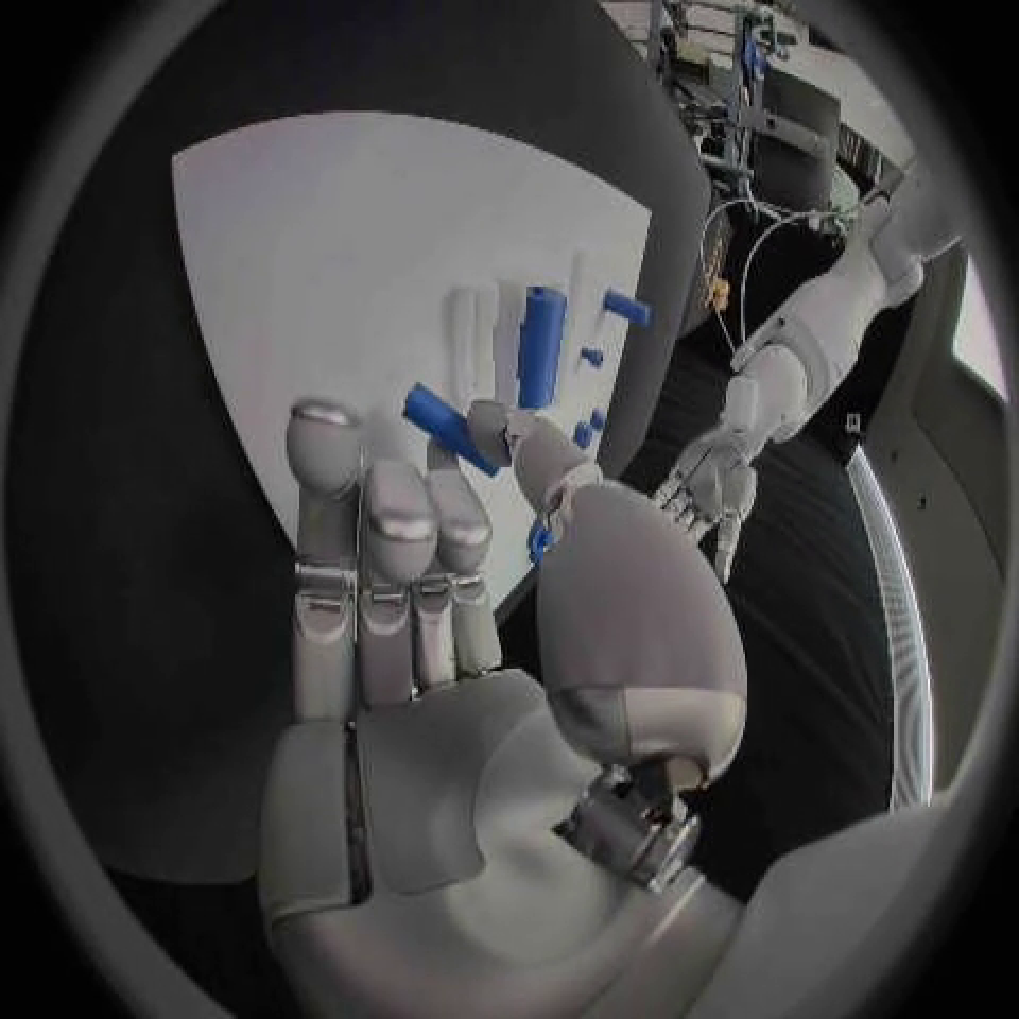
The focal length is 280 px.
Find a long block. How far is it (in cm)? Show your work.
Position in the image: (542, 347)
Opposite edges: (518, 346), (559, 350)
Size in pixels = √((559 - 518)² + (350 - 346)²) = 41 px
Actual size ≈ 2.5 cm
Distance = focal length × actual size / size in pixels = 280 × 2.5 / 41 = 17.1 cm
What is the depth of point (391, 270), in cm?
10.3
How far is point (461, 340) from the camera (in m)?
0.149
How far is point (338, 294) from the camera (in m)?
0.092
